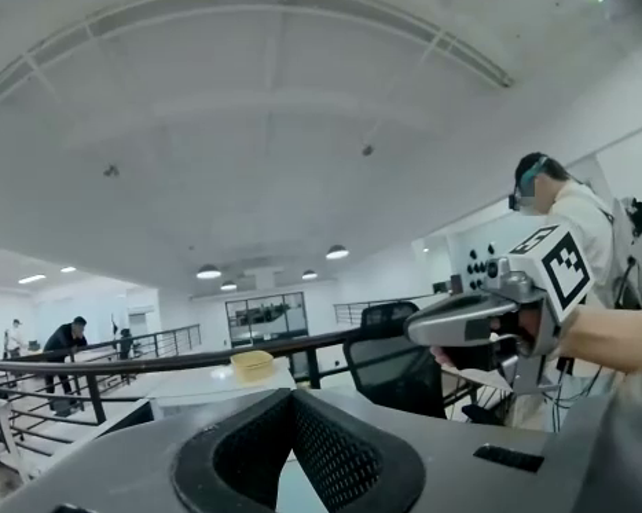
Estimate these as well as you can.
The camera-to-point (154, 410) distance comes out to 0.3m.
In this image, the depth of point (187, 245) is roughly 4.0m.
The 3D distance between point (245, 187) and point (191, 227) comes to 1.4m.
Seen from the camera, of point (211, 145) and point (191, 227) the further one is point (191, 227).
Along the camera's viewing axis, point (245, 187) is 3.2m out.
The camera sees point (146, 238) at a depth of 3.0m.
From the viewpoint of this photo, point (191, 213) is 3.3m away.
